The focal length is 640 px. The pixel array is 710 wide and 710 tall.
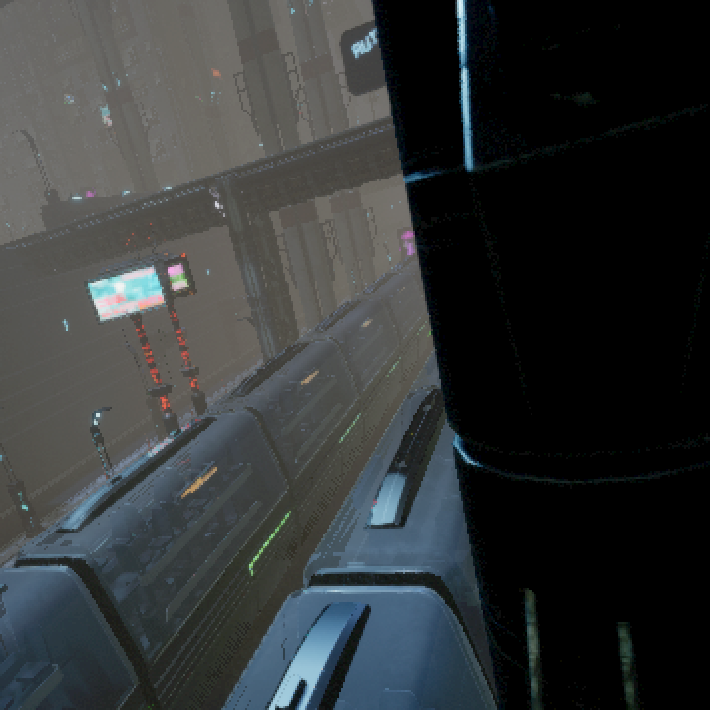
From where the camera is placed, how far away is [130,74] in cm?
7094

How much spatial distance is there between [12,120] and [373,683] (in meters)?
85.2

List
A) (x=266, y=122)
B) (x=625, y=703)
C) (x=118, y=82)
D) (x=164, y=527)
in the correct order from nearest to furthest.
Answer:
(x=625, y=703), (x=164, y=527), (x=266, y=122), (x=118, y=82)

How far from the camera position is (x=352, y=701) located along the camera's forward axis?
27.9 ft

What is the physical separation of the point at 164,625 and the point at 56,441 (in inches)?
914

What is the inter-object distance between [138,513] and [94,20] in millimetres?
48046

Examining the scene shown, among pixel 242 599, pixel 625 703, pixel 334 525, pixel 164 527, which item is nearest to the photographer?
pixel 625 703

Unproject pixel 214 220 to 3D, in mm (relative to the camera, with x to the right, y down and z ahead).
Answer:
(-6655, -6042, 30152)

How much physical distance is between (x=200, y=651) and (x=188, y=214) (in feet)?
71.5

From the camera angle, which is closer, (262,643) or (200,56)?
(262,643)

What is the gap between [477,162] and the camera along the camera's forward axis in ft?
1.60

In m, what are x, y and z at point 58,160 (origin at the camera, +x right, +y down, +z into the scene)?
(-35.27, -22.60, 75.70)

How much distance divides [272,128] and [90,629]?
108ft

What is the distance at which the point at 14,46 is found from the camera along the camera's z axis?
70738 mm

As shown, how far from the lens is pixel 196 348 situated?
48465mm

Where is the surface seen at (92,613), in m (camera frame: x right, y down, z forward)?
(-4.79, 4.71, 10.60)

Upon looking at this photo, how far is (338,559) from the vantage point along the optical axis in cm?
2027

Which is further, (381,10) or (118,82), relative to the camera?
(118,82)

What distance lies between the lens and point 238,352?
53.6 meters

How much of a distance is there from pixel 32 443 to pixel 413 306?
2414 cm

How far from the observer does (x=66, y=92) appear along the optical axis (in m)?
70.2

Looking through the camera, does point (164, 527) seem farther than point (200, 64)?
No

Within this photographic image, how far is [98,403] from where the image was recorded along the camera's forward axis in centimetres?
3668
